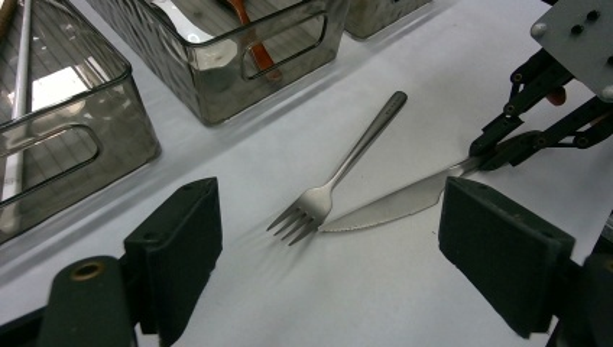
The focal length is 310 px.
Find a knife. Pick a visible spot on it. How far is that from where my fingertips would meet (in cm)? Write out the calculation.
Where the fingertips would meet: pixel (332, 194), depth: about 11.4 cm
Knife: pixel (414, 198), depth: about 23.7 cm
Ahead = object depth - fingertip depth = 23.7 - 11.4 = 12.3 cm
Right of the fingertips: about 7.2 cm
Down from the fingertips: about 1.1 cm
Distance = sqrt(ahead^2 + right^2 + down^2) = sqrt(12.3^2 + 7.2^2 + 1.1^2) = 14.3 cm
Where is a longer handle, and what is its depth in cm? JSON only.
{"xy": [391, 110], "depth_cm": 27.9}
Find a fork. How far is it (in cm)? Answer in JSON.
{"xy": [305, 214], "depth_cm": 22.0}
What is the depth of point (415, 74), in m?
0.311
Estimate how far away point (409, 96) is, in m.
0.294
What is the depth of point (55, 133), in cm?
15.6
